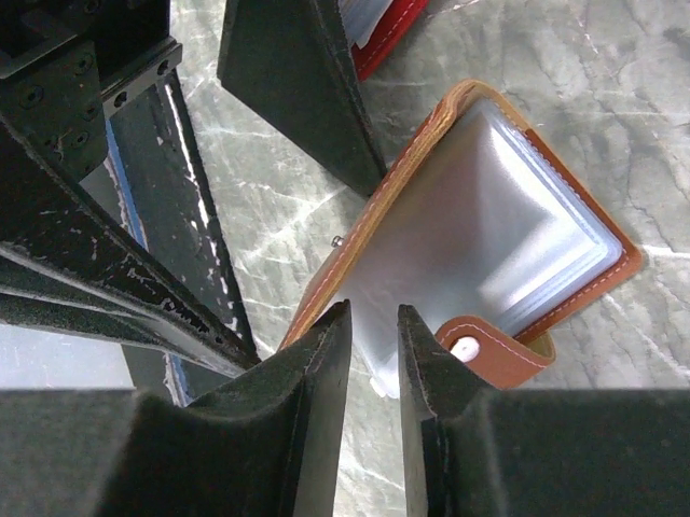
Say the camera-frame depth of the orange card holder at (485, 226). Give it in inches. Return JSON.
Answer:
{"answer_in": 5.5}
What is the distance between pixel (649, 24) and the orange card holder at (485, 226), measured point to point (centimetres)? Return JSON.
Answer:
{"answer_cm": 7.7}
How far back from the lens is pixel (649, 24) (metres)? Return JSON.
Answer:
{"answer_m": 0.129}
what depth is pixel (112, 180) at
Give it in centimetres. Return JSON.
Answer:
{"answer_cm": 29.4}
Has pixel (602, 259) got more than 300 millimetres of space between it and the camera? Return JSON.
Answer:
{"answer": false}
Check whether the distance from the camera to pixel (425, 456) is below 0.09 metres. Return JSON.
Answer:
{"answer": true}
